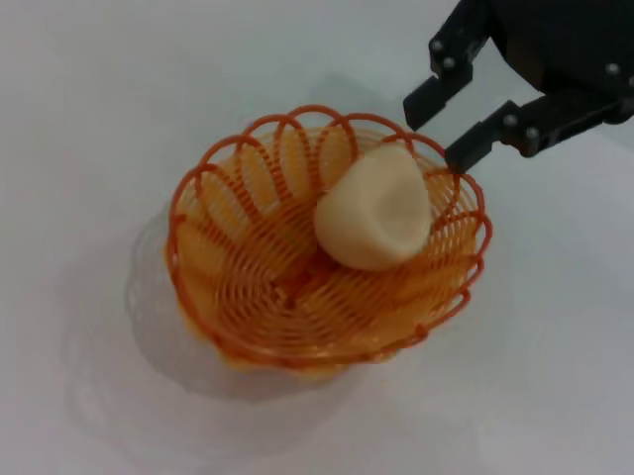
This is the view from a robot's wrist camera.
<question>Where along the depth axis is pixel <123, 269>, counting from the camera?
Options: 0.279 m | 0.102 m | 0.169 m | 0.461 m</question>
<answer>0.279 m</answer>
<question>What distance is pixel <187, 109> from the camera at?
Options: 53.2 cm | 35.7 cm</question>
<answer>35.7 cm</answer>
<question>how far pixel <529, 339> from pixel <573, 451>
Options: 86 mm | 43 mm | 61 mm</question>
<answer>61 mm</answer>
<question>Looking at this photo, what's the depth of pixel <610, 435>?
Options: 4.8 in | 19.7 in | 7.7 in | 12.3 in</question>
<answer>12.3 in</answer>
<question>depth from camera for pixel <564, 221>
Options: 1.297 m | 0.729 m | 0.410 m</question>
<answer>0.410 m</answer>
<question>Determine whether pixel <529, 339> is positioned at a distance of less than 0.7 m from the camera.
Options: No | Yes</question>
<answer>Yes</answer>
